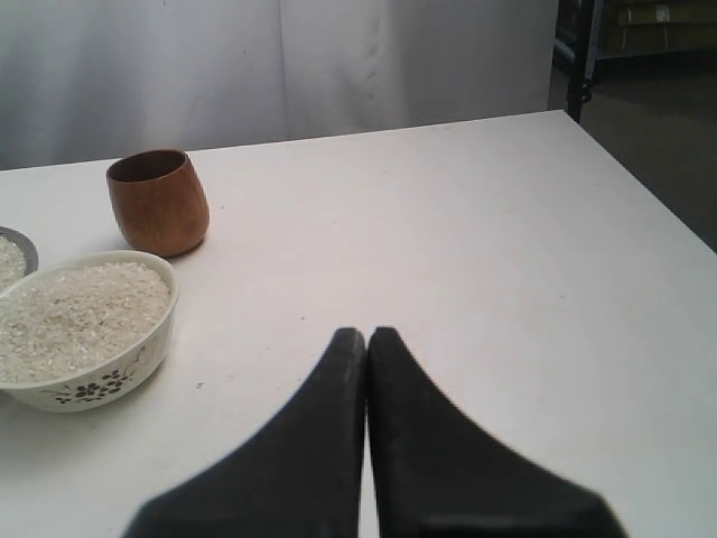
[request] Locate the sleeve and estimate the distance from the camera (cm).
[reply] I can't see the sleeve here.
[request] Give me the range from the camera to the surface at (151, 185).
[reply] about 42.5 cm
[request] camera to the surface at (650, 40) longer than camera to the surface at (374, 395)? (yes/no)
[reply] yes
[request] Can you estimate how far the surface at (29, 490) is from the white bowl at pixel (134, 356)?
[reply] about 8.6 cm
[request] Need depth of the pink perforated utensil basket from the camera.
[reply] This image doesn't seem to have a pink perforated utensil basket in it.
